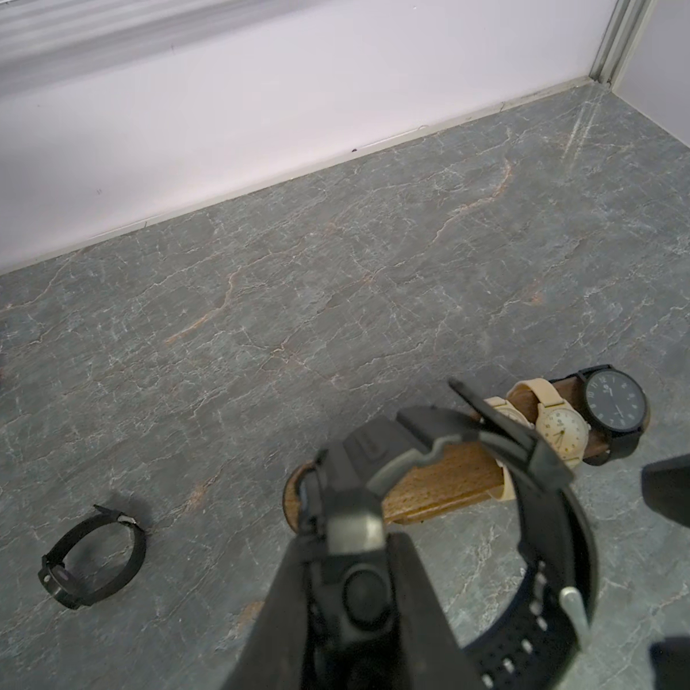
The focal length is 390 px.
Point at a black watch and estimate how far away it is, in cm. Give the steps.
Pixel: (612, 396)
Endpoints: (584, 416), (648, 409)
Size in pixels = √((648 − 584)² + (416 − 409)²) = 64 px
Actual size ≈ 4.3 cm
Distance = focal length × actual size / size in pixels = 390 × 4.3 / 64 = 26.2 cm
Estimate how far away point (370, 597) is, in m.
0.07
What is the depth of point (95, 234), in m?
0.54
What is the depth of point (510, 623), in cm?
9.2
